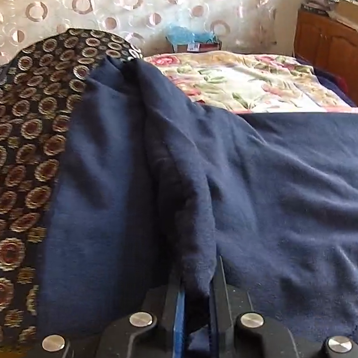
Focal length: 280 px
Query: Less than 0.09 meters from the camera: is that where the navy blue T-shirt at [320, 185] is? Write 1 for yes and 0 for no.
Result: 0
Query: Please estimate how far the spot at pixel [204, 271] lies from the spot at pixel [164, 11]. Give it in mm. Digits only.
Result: 1948
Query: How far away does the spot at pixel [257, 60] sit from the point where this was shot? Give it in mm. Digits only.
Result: 1227
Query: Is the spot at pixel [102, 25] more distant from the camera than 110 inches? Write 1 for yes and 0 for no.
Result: 0
